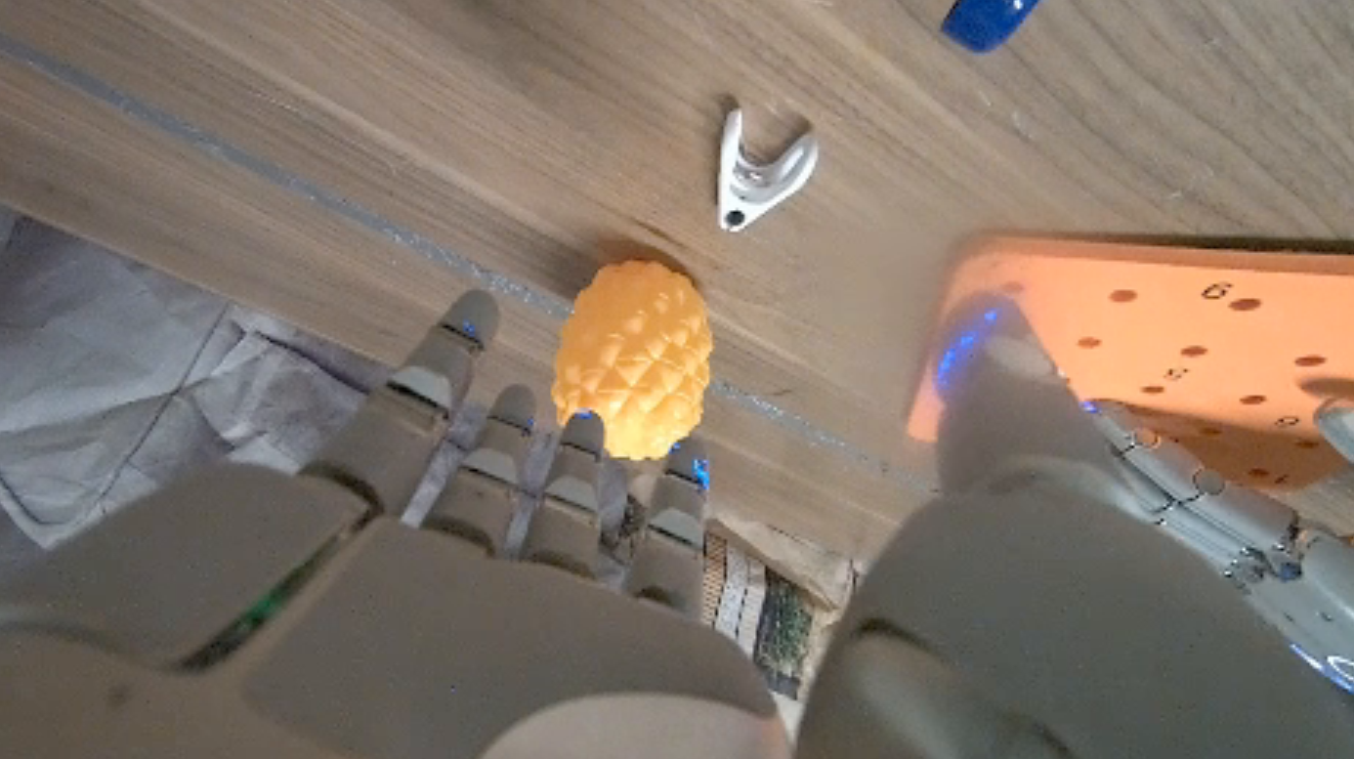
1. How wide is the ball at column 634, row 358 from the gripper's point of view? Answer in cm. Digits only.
7.6
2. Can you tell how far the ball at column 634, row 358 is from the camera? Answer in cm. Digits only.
31.4
